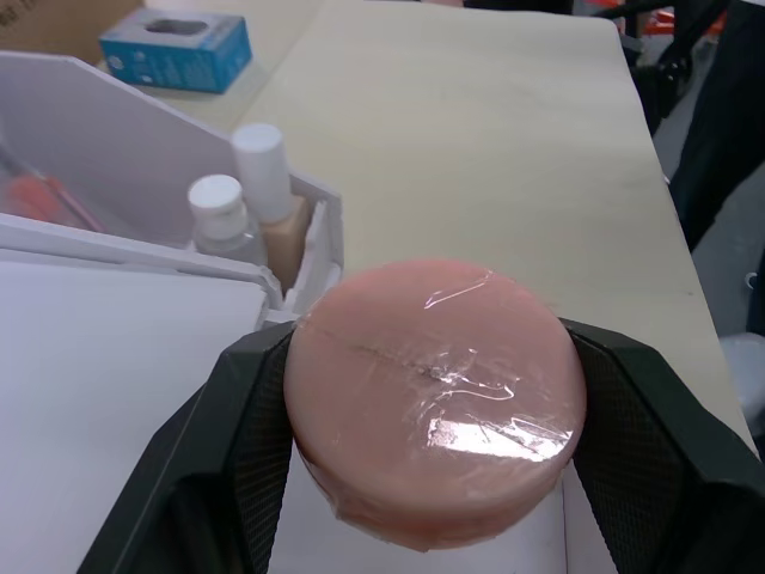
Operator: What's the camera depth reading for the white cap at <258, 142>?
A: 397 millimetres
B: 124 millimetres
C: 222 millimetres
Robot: C: 222 millimetres
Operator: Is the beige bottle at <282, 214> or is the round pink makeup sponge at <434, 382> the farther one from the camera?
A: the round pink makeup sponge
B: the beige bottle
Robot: B: the beige bottle
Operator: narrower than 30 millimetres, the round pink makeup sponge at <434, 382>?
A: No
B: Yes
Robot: A: No
